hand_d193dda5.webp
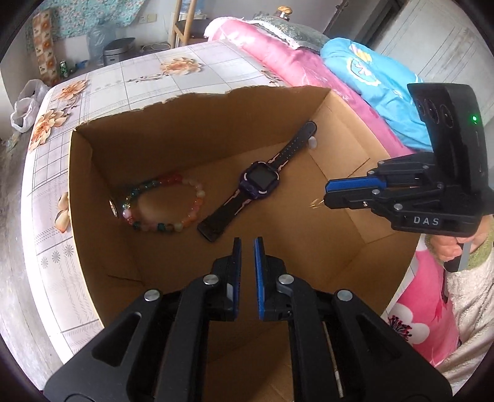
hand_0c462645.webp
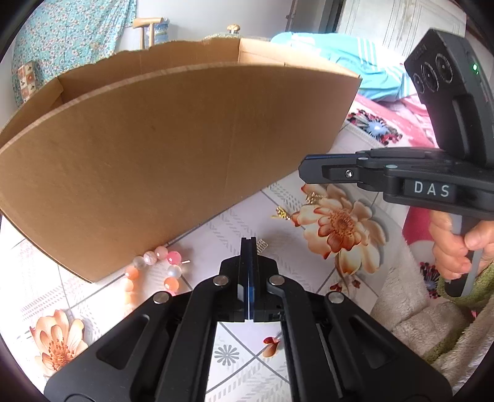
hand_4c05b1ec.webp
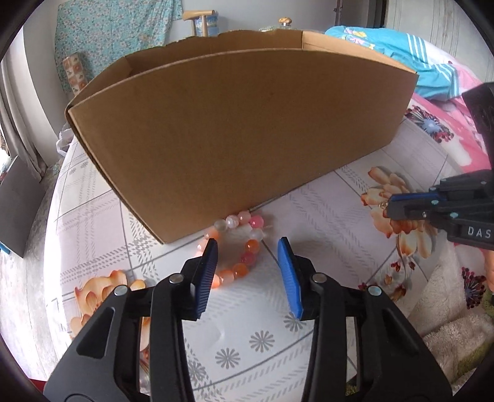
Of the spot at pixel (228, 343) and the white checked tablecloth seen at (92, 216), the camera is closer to the spot at pixel (228, 343).
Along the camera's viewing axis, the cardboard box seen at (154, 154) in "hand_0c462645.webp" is 2.8 in out.
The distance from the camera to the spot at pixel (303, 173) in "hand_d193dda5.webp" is 10.7 in.
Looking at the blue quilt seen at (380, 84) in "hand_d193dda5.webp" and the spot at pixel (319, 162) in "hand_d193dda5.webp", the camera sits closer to the spot at pixel (319, 162) in "hand_d193dda5.webp".
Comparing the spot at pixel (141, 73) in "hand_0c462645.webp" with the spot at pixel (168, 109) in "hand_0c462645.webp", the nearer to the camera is the spot at pixel (168, 109) in "hand_0c462645.webp".
